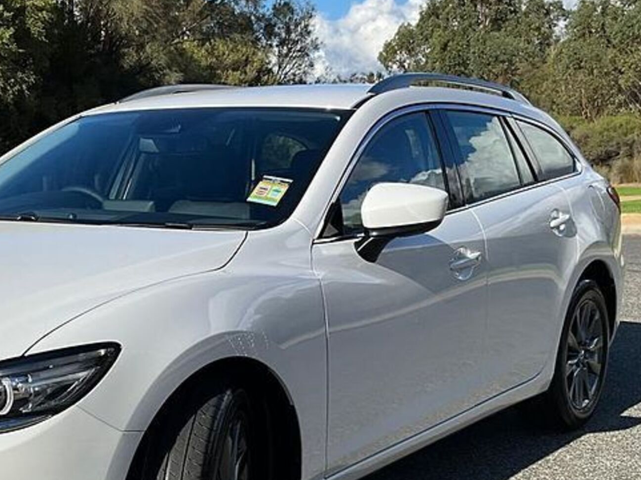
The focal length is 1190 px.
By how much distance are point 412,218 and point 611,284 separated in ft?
8.77

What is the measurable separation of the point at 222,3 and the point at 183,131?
41.1 metres

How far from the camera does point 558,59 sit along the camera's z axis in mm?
56329

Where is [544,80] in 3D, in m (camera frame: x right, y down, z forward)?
(9.70, -6.94, 54.43)

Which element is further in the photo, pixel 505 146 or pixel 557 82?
pixel 557 82

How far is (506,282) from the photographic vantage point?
511 centimetres

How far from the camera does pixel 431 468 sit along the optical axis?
528cm

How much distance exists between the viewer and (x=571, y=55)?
180ft

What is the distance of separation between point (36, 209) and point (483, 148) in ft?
6.73

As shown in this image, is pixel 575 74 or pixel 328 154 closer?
pixel 328 154

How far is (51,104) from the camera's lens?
107ft

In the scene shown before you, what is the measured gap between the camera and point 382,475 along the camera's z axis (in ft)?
16.9

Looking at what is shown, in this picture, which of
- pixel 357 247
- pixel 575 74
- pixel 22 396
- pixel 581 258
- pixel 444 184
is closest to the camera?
pixel 22 396

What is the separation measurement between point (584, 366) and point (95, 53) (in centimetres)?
3233

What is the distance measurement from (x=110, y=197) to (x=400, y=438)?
4.50 feet

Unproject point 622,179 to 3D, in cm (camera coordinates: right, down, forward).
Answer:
(876, -171, 3626)

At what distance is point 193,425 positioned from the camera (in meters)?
3.17

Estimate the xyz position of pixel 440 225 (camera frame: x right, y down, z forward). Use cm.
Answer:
(44, -5, 456)

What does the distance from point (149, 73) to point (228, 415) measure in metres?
35.0

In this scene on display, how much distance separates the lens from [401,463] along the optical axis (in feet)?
17.5

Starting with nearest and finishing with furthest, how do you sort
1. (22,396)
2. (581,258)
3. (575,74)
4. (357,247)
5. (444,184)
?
(22,396) < (357,247) < (444,184) < (581,258) < (575,74)

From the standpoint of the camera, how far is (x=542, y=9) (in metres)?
78.7
